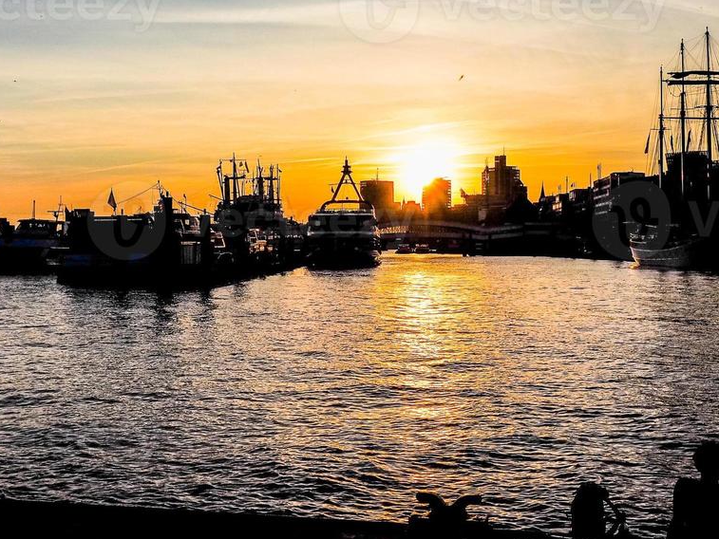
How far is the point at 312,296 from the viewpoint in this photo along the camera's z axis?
78.8m

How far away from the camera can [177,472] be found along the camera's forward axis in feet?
62.7

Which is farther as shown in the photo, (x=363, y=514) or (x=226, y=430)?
(x=226, y=430)

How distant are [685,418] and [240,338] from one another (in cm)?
2730

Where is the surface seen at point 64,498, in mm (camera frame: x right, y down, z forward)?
(-6271, 4867, 17166)

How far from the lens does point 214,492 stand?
17416mm

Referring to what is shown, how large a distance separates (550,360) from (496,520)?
73.9ft

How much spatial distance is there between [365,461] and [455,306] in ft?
161

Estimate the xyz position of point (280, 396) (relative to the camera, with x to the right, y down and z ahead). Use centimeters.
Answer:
(-280, 450, 2857)

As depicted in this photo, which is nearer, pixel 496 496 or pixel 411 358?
pixel 496 496

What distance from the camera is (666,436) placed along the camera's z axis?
22365mm

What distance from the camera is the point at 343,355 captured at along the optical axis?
39.1m

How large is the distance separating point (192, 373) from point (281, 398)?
7.52 m

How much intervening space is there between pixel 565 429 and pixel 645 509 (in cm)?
699

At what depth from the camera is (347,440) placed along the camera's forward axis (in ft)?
71.9

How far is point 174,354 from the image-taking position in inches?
1580

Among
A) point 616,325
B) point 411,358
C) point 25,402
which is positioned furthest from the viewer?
point 616,325

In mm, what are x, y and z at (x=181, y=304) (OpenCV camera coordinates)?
(-15623, 3042, 70619)

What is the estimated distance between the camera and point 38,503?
11.3m

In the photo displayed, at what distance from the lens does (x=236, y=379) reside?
32.5m

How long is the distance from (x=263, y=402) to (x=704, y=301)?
52.2 meters

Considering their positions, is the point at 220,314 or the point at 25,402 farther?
the point at 220,314

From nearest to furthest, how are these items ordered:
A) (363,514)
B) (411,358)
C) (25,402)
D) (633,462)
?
1. (363,514)
2. (633,462)
3. (25,402)
4. (411,358)
